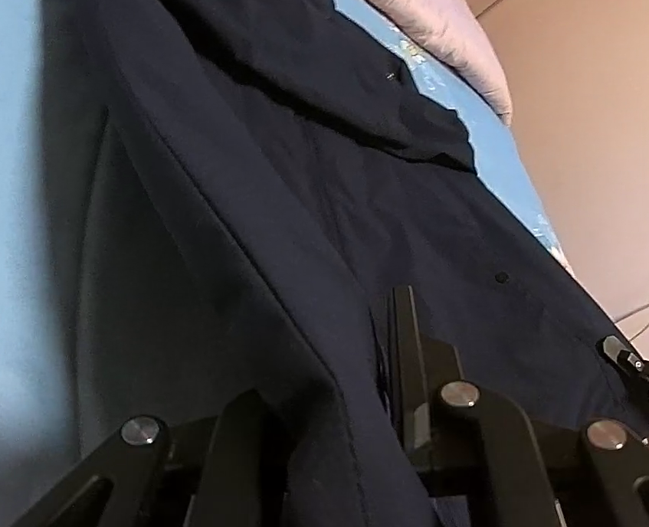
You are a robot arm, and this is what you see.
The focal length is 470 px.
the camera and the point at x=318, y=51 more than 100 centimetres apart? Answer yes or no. no
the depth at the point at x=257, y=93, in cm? 37.6 centimetres
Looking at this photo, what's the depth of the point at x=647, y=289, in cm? 107.7 centimetres
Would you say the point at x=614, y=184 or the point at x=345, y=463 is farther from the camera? the point at x=614, y=184
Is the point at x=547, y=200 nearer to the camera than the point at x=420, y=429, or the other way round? the point at x=420, y=429
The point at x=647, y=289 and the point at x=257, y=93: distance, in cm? 119.3 centimetres
